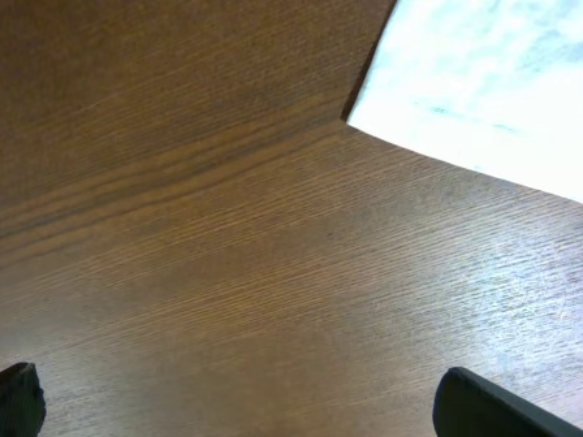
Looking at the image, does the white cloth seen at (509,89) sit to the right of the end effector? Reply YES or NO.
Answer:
YES
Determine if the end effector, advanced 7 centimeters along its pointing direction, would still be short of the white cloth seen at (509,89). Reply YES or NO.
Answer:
YES
